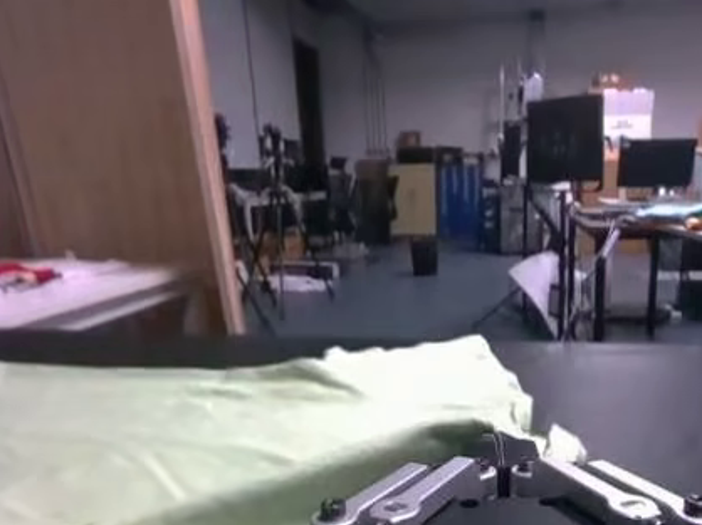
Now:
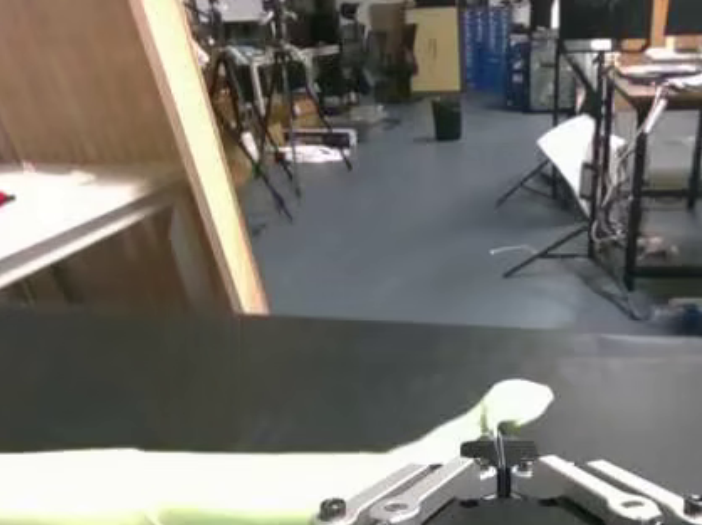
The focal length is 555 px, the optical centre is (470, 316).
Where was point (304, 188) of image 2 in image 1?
[288, 313]
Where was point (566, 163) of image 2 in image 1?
[535, 289]
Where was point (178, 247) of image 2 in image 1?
[189, 332]
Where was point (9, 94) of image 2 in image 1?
[53, 203]
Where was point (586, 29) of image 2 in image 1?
[550, 174]
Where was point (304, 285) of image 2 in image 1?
hidden
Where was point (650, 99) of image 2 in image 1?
[606, 230]
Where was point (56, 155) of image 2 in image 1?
[82, 255]
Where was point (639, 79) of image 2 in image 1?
[596, 215]
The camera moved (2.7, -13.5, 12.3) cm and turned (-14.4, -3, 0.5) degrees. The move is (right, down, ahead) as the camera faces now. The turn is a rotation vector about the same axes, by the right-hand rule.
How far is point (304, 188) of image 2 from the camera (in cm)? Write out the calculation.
Same point in image 1: (288, 313)
Lens distortion: small
Without the rotation = (288, 313) rotated by (14.4, 3, -0.5) degrees = (314, 173)
Parallax in y = 173 − 188 = -15 px
Pixels from centre = 173 − 316 = -143 px
Depth = (focal length × move down − pixels from centre × move ahead) ÷ parallax = (555 × (-13.5) − (-143) × 12.3) ÷ (-15) = (-7492.5 − (-1758.9)) ÷ (-15) = -5733.6 ÷ (-15) = 382.2 cm
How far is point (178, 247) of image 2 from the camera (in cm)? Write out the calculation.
Same point in image 1: (189, 332)
Lens distortion: small
Without the rotation = (189, 332) rotated by (14.4, 3, -0.5) degrees = (218, 194)
Parallax in y = 194 − 247 = -53 px
Pixels from centre = 194 − 316 = -122 px
Depth = (focal length × move down − pixels from centre × move ahead) ÷ parallax = (555 × (-13.5) − (-122) × 12.3) ÷ (-53) = (-7492.5 − (-1500.6)) ÷ (-53) = -5991.9 ÷ (-53) = 113.1 cm
